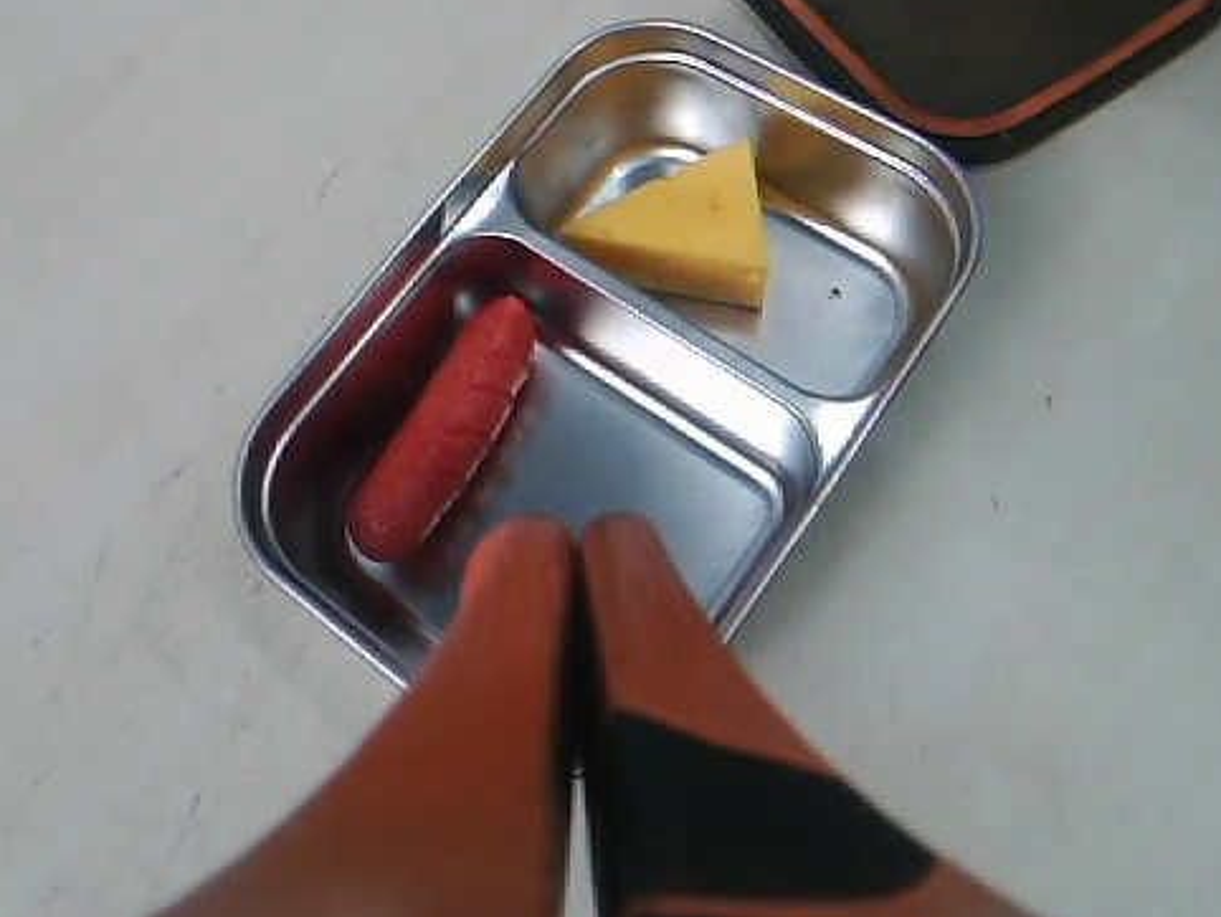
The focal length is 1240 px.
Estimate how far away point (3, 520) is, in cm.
43.7
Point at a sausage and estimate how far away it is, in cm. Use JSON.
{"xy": [444, 429], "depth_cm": 39.8}
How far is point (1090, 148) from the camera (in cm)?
44.5
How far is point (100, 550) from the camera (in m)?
0.427
